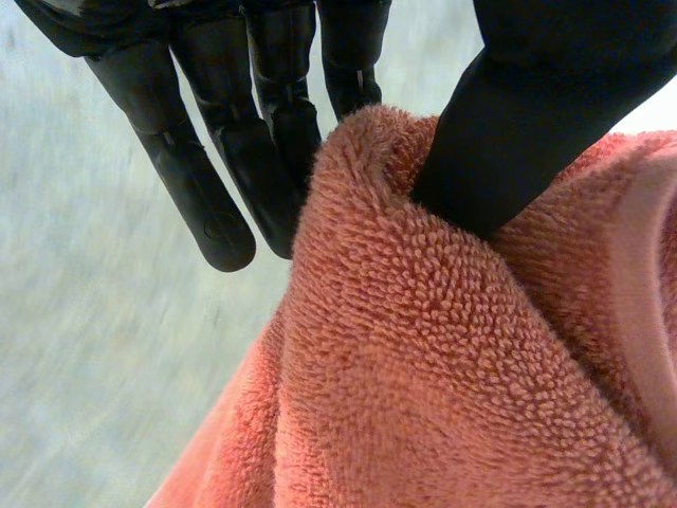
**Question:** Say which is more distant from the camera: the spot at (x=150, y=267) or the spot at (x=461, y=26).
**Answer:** The spot at (x=461, y=26)

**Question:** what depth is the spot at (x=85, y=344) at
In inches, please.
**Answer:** About 19 in

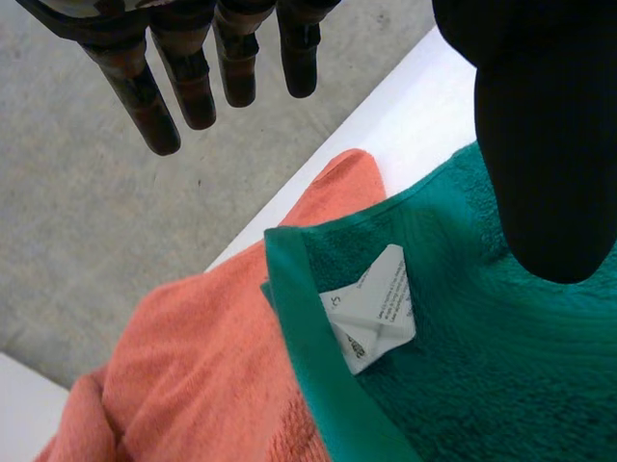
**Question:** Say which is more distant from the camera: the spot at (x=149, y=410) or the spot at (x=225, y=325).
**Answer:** The spot at (x=225, y=325)

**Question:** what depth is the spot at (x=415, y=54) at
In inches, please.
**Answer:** About 24 in

